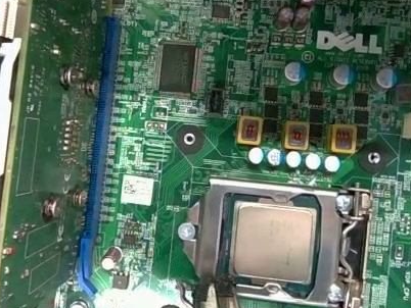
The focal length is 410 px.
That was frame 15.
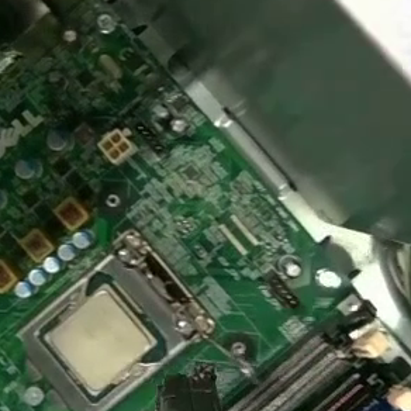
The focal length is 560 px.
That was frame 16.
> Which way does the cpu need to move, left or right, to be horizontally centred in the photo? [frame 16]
right
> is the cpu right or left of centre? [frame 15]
right
